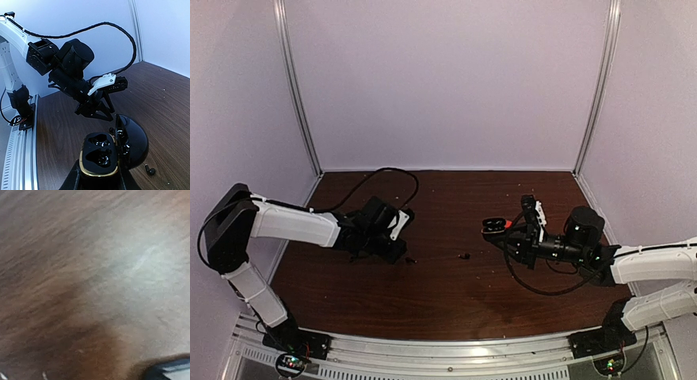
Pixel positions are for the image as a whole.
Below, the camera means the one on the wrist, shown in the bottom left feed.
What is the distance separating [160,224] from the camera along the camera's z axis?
13.9 centimetres

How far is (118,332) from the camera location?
0.448 feet

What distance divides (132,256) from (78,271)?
29mm

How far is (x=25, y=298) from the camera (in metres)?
0.142

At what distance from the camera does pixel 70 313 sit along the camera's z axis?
0.457 feet

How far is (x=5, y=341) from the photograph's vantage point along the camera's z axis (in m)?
0.141

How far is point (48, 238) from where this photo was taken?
0.469 ft

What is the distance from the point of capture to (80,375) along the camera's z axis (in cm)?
13.6

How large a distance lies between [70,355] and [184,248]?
8.0cm

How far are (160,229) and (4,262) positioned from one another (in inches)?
3.35

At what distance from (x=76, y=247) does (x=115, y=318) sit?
0.042 m

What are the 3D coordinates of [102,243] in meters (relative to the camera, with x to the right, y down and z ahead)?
(0.004, -0.021, 0.141)

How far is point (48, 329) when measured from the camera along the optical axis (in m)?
0.139

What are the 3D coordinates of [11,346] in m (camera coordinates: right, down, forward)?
(-0.044, 0.033, 0.140)

